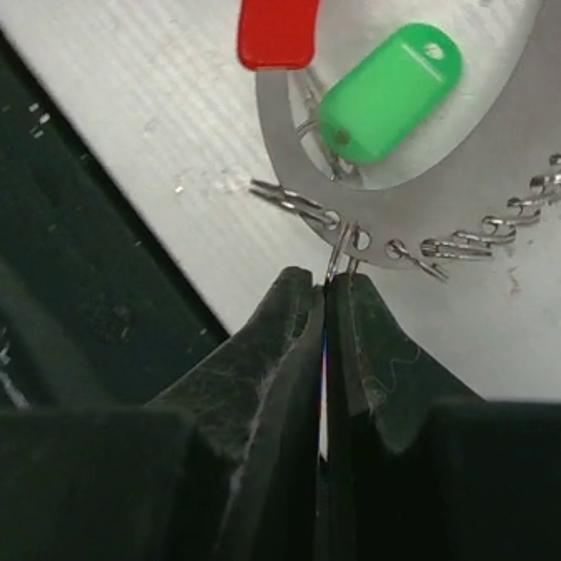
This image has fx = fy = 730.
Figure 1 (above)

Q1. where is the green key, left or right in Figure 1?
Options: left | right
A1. right

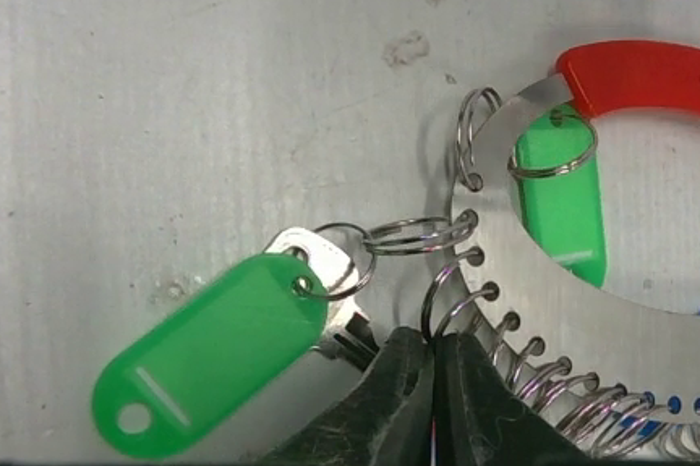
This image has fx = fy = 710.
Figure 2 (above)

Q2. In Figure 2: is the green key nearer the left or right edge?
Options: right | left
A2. left

